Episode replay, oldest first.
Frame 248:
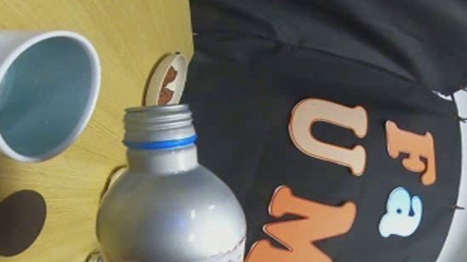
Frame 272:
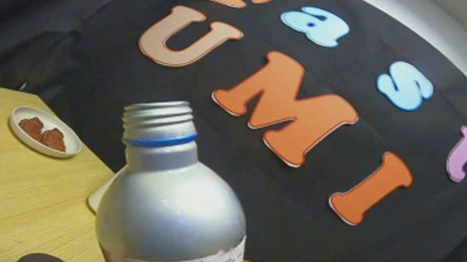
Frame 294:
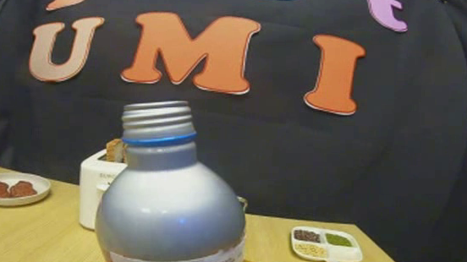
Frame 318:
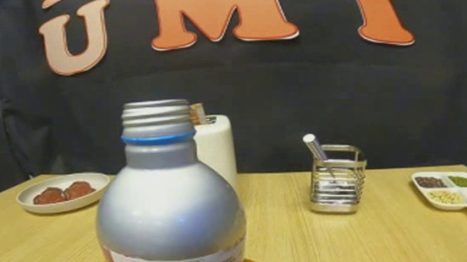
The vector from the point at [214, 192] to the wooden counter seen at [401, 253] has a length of 11 in.
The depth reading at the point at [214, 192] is 4 in.
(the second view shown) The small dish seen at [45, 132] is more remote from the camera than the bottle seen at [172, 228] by 18 in.
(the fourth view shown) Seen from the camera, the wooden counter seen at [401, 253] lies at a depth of 10 in.
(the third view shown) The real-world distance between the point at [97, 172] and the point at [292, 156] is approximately 22 in.
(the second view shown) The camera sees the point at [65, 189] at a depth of 18 in.
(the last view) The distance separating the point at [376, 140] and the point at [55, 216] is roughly 31 in.
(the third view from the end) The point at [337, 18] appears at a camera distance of 35 in.
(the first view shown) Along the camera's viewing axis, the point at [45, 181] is 10 in out.
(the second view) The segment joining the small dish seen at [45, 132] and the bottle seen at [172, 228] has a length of 25 in.
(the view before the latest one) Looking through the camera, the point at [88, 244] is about 16 in away.
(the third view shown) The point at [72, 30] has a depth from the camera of 30 in.
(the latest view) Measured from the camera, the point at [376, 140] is 27 in away.
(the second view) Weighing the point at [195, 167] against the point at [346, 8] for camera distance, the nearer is the point at [195, 167].
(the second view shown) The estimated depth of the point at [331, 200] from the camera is 31 in.
